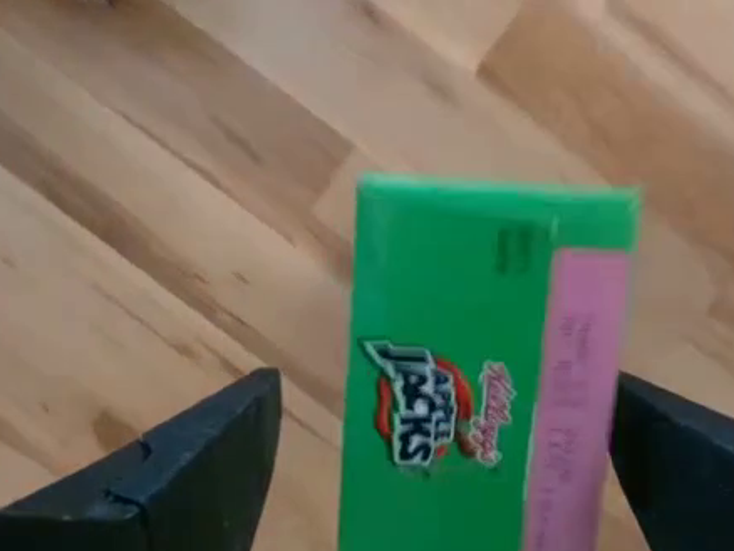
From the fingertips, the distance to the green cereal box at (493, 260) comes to 4 cm.
